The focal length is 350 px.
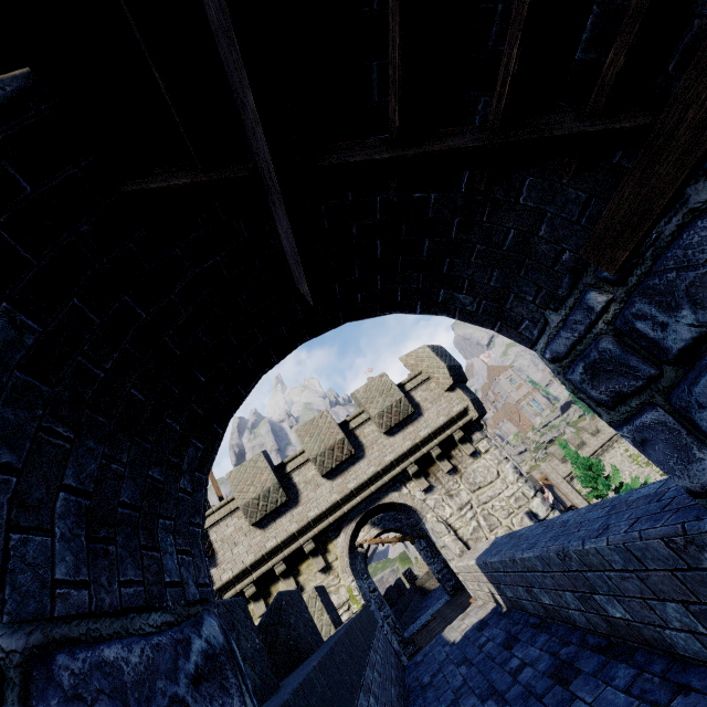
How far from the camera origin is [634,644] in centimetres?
353

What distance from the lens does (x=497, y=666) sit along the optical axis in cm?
536

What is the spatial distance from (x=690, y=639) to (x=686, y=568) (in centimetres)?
92

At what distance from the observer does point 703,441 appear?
199 cm

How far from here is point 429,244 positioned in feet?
8.15

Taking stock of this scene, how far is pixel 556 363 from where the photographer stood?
8.70 feet

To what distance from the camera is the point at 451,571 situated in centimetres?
1700

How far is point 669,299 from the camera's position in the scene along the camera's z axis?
1746mm

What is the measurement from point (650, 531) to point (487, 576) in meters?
5.94

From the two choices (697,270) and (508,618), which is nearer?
(697,270)

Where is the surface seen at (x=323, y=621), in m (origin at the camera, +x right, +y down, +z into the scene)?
(-0.68, 5.96, 7.87)

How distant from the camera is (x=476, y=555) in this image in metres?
8.38

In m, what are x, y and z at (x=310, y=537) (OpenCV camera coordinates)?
(-1.30, 5.63, 10.81)

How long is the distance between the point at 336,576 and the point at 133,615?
10717mm

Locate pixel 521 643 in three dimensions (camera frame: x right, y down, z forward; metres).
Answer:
(2.61, 4.50, 5.48)

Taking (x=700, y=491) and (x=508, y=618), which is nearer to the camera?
(x=700, y=491)

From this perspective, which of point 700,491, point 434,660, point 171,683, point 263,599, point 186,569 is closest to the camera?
point 171,683

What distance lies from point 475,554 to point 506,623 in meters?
1.96

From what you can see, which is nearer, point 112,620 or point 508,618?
point 112,620

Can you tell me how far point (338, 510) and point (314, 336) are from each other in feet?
31.5

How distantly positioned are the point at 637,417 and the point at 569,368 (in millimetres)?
493

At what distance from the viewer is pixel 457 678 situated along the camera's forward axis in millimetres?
6102

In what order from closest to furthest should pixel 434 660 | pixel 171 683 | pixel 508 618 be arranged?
pixel 171 683, pixel 508 618, pixel 434 660
